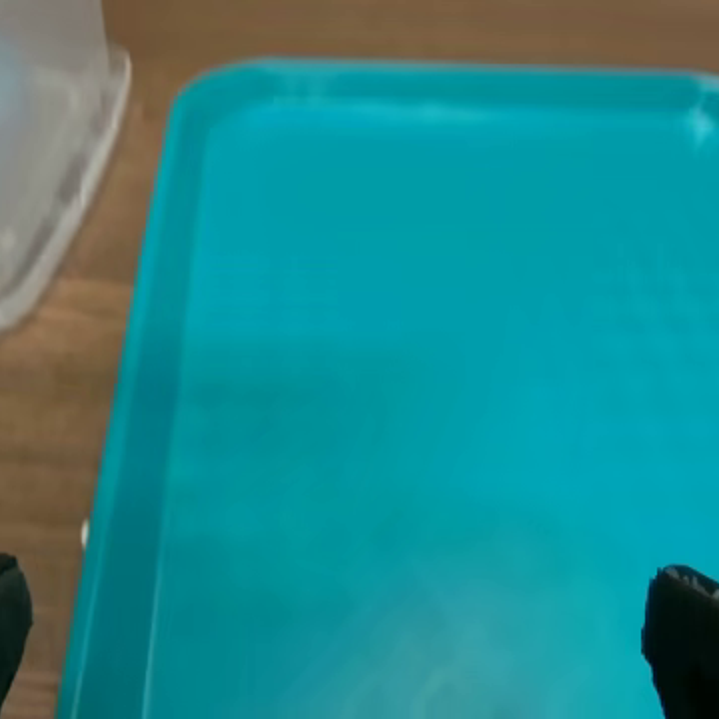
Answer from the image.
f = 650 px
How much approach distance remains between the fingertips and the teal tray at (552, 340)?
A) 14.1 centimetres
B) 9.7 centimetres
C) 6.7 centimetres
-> A) 14.1 centimetres
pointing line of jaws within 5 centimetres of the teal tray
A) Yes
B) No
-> B) No
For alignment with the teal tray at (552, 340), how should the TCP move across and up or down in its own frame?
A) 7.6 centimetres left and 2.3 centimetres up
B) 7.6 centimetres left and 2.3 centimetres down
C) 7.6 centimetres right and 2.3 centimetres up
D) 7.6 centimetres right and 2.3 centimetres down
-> D) 7.6 centimetres right and 2.3 centimetres down
